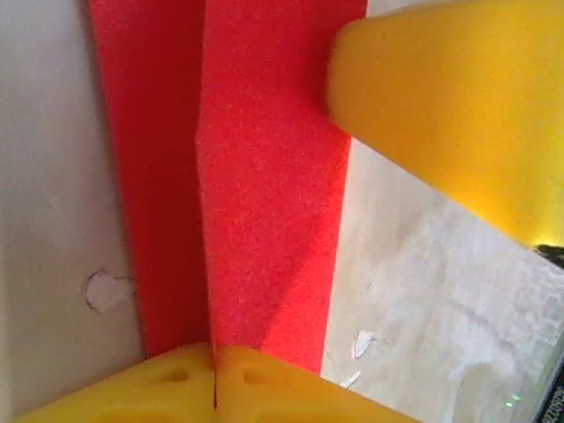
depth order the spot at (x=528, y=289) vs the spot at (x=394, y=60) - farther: spot at (x=528, y=289)
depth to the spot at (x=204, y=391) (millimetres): 77
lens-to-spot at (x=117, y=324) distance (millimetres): 83
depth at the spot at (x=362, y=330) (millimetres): 148
